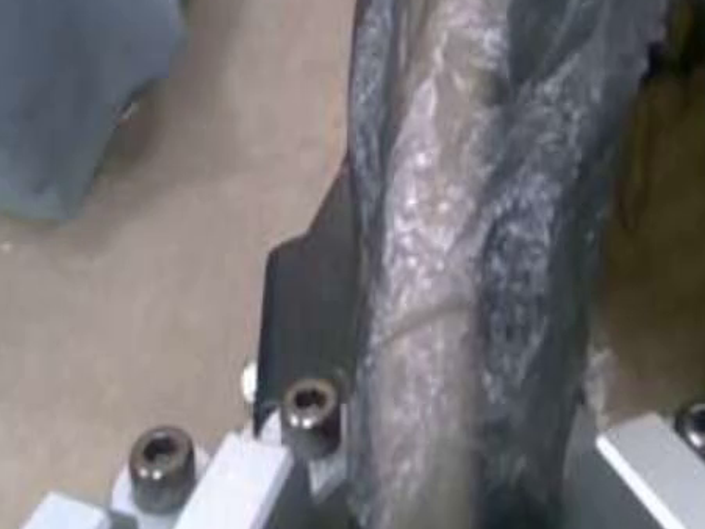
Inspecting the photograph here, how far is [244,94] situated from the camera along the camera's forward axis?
776mm

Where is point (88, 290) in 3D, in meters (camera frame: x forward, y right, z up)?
(0.649, -0.227, -0.017)

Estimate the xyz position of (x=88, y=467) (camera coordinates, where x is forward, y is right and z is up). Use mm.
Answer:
(567, -197, -113)

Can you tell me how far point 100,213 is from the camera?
69.3 centimetres

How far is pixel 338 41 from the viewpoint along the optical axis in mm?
821

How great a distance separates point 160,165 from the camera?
0.725 meters

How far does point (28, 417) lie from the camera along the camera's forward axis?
587 mm

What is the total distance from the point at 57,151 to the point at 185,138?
0.671 feet

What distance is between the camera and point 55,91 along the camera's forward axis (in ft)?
1.700

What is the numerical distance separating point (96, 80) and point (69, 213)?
0.159 meters

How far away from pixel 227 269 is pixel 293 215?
75 mm

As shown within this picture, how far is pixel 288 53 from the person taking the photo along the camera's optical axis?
809mm

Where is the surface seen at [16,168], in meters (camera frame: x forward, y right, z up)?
(0.510, -0.230, 0.049)

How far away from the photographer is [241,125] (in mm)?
752

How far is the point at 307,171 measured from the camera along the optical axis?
0.723 metres
